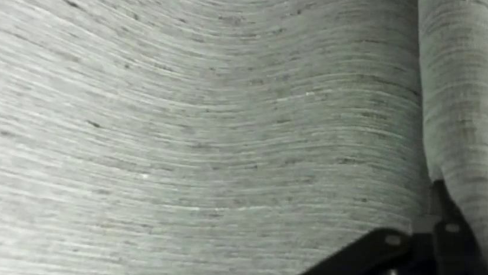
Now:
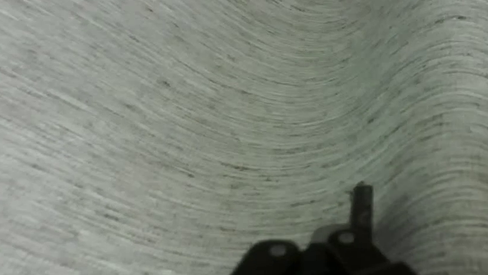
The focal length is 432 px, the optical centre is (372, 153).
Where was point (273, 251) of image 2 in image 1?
on the gripper
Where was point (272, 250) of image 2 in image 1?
on the gripper
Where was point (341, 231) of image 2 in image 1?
on the gripper
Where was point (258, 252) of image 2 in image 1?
on the gripper
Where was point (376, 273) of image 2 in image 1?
on the gripper
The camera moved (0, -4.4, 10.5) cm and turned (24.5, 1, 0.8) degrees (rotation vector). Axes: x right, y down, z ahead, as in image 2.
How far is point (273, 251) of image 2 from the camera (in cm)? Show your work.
Same point in image 1: it moves with the camera, so can't triangulate
Estimated depth ≈ 11.3 cm
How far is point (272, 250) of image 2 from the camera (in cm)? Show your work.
Same point in image 1: it moves with the camera, so can't triangulate
Estimated depth ≈ 11.4 cm
